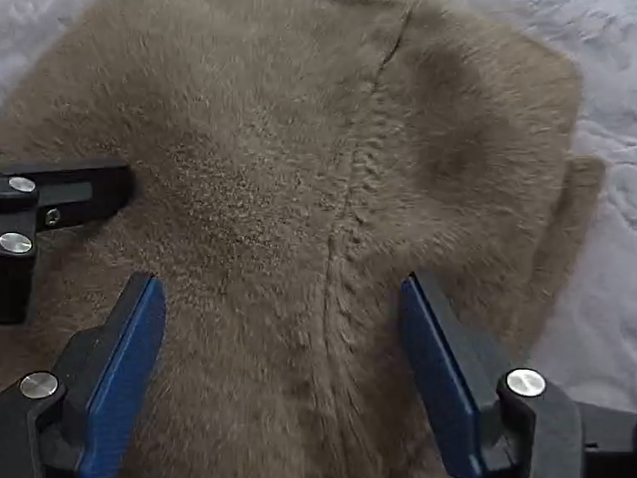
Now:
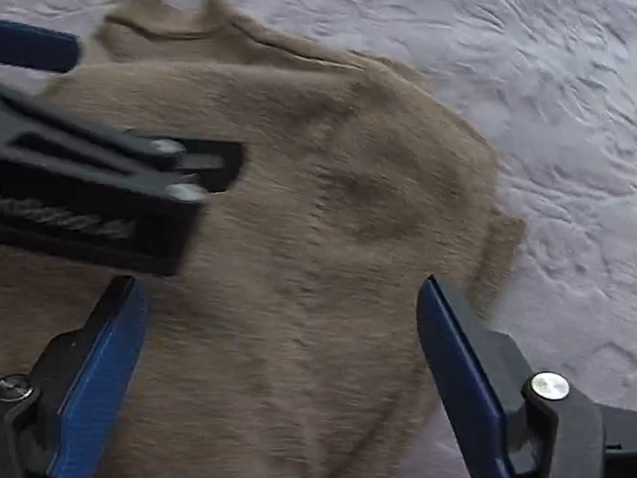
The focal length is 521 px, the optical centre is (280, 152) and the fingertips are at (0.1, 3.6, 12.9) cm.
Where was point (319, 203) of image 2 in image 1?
[374, 141]
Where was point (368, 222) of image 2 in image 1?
[428, 165]
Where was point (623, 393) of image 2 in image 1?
out of view
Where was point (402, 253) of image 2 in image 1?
[467, 200]
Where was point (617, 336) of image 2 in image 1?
out of view
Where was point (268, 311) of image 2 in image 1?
[311, 267]
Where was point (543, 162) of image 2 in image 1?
[615, 106]
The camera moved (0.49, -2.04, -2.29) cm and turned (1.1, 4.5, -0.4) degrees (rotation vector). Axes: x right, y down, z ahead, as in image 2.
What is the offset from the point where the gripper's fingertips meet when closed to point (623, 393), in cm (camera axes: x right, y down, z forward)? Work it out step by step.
Match in image 1: out of view, so can't triangulate
Estimated depth ≈ 15.5 cm
Right of the camera ≈ 13.5 cm
Down from the camera ≈ 9.5 cm
From the fingertips = (right, down, depth) − fingertips = (13.5, 9.5, 15.5) − (0.1, 3.6, 12.9) = (13.4, 5.9, 2.6) cm
Between the fingers? no
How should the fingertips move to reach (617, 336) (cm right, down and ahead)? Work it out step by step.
Match in image 1: out of view, so can't triangulate
Estimated depth ≈ 17.1 cm
Right of the camera ≈ 13.8 cm
Down from the camera ≈ 7.5 cm
From the fingertips = (right, down, depth) − fingertips = (13.8, 7.5, 17.1) − (0.1, 3.6, 12.9) = (13.7, 3.9, 4.2) cm
Between the fingers? no
